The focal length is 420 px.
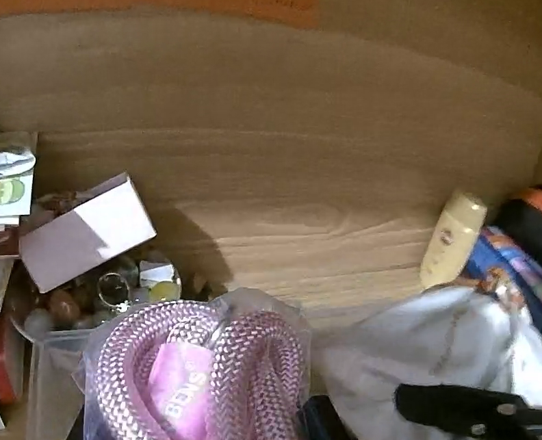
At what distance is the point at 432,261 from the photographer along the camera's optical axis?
0.392m

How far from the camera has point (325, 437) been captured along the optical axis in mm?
91

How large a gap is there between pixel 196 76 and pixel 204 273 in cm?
15.5

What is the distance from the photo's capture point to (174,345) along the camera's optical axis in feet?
0.345

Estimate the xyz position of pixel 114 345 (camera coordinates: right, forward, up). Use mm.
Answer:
(-40, 100, -32)

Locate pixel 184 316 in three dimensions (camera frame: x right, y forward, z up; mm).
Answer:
(-24, 112, -26)

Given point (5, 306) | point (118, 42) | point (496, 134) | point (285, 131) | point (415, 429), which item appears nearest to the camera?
point (415, 429)

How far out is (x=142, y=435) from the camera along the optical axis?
81mm

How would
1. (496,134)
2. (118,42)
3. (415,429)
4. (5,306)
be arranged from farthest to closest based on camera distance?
(496,134) → (118,42) → (5,306) → (415,429)

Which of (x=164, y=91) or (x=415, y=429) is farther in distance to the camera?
(x=164, y=91)

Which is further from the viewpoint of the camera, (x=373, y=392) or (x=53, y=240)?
(x=53, y=240)

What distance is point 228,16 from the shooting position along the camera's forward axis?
9.57 inches

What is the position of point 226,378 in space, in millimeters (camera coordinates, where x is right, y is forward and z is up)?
(-10, 97, -39)

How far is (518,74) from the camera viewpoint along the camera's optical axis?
353mm

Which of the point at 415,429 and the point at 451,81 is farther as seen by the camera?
the point at 451,81

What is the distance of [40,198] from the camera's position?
0.227m

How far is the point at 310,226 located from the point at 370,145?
0.085 m

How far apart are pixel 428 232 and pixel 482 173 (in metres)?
0.089

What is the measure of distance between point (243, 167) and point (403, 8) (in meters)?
0.177

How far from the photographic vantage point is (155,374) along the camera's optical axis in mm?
99

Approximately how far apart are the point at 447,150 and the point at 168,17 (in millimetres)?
269

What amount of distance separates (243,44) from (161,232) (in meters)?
0.146

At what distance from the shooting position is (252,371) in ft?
0.338
